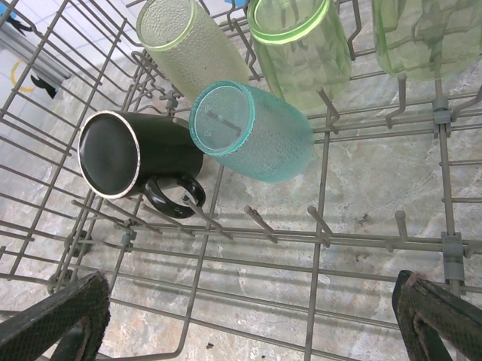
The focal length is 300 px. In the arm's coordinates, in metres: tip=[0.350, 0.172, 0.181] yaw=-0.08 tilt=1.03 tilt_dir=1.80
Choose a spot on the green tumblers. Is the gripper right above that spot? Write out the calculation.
Green tumblers: pixel (301, 45)
Spot straight below the gripper: (344, 317)
Error right in the picture: about 0.016 m (as if seen from straight overhead; perspective puts the point's pixel left of the landing spot)
Error up in the picture: about 0.179 m
Picture right, in the arm's axes = (cos(yaw), sin(yaw)) = (cos(-0.08), sin(-0.08)) = (0.997, -0.080)
Picture up, in the arm's axes = (-sin(yaw), cos(yaw)) = (0.080, 0.997)
Move = error right * picture right + error up * picture up = 0.016 * (0.997, -0.080) + 0.179 * (0.080, 0.997) = (0.030, 0.177) m
Goal = tip + move = (0.350, 0.172) + (0.030, 0.177) = (0.380, 0.349) m
Length of the move = sqrt(0.030^2 + 0.177^2) = 0.180 m
Lined up (within 0.02 m)? 0.180 >= 0.02, so no
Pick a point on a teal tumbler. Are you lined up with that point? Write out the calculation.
Teal tumbler: pixel (256, 135)
Spot straight below the gripper: (344, 317)
Error right in the picture: about -0.023 m
Error up in the picture: about 0.109 m
Picture right, in the arm's axes = (cos(yaw), sin(yaw)) = (cos(-0.08), sin(-0.08)) = (0.997, -0.080)
Picture up, in the arm's axes = (-sin(yaw), cos(yaw)) = (0.080, 0.997)
Move = error right * picture right + error up * picture up = -0.023 * (0.997, -0.080) + 0.109 * (0.080, 0.997) = (-0.014, 0.111) m
Goal = tip + move = (0.350, 0.172) + (-0.014, 0.111) = (0.336, 0.283) m
Length of the move = sqrt((-0.014)^2 + 0.111^2) = 0.112 m
Lined up (within 0.02 m)? 0.112 >= 0.02, so no
